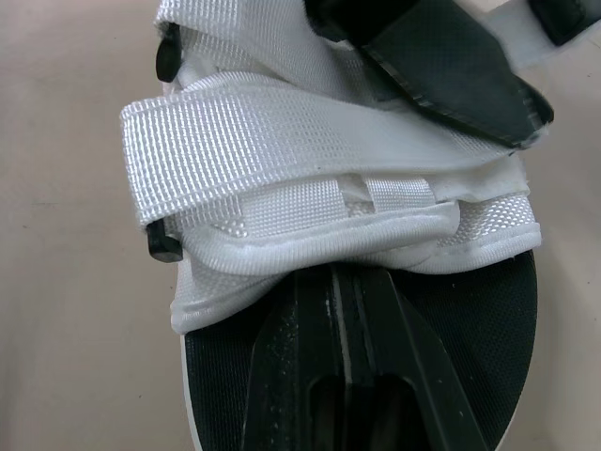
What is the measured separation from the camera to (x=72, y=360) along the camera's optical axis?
9.5cm

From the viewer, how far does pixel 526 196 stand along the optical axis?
9.2 centimetres

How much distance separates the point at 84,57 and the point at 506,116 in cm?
16.5

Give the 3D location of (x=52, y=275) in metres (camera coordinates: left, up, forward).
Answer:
(0.073, -0.014, 0.107)

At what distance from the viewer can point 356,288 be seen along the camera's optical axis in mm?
70

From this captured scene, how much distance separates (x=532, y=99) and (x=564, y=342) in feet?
0.205

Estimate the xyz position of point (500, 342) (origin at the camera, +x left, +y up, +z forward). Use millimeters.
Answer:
(-49, -28, 88)

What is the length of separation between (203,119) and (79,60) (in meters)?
0.126

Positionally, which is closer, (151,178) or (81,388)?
(151,178)

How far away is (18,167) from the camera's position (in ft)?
0.424

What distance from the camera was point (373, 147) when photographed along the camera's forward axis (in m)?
0.078

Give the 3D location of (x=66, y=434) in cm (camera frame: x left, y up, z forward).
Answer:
(5.5, -4.9, 8.7)

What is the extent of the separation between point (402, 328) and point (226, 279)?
0.035 m

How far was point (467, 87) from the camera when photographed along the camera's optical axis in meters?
0.085

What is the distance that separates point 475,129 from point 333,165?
3.9 cm

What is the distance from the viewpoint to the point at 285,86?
0.078m

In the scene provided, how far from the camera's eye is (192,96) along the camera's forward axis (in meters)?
0.071

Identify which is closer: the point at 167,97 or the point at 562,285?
the point at 167,97

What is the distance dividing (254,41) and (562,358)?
0.351ft

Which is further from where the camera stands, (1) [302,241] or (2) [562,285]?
(2) [562,285]

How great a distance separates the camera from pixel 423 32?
0.290 ft
